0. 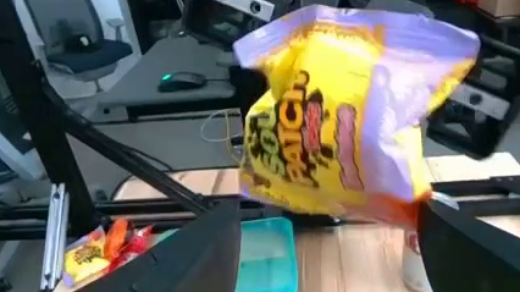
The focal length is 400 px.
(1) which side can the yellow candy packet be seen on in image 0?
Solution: right
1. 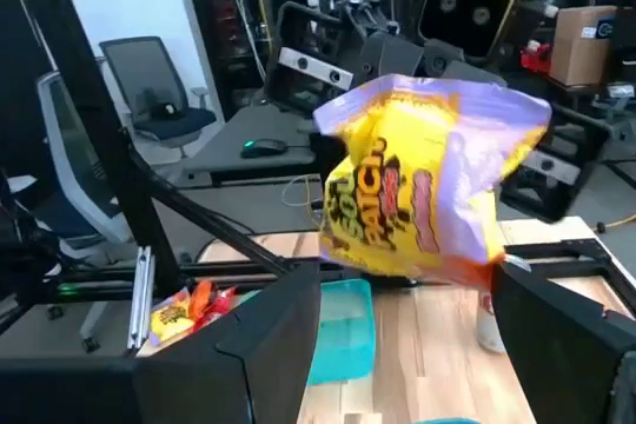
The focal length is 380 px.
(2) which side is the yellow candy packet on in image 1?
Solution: right
